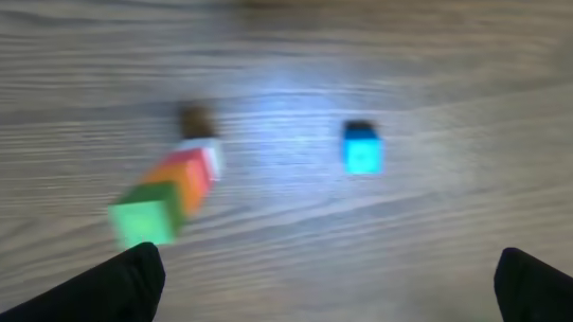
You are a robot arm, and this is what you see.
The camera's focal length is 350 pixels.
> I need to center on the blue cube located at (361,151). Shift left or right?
Should be right.
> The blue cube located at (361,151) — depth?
I'd say 24.9cm.
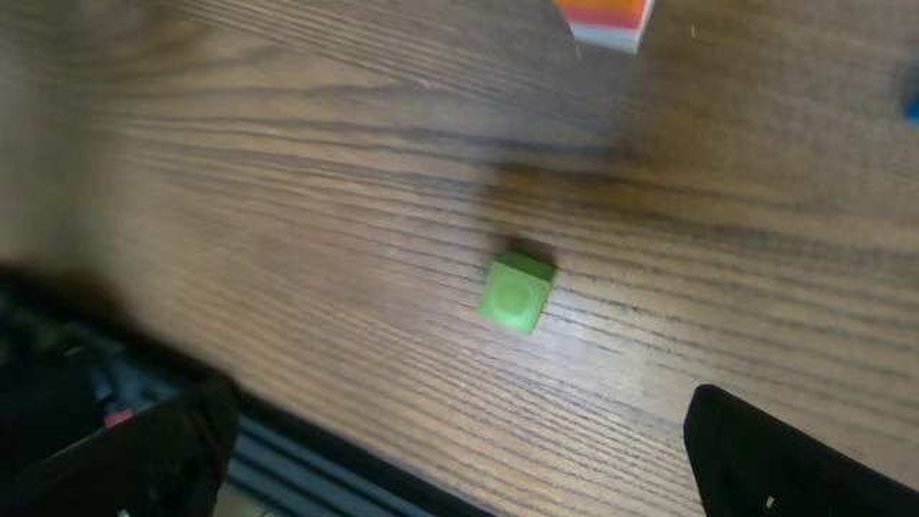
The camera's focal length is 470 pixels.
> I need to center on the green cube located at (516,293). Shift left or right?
Should be right.
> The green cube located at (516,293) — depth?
I'd say 19.8cm.
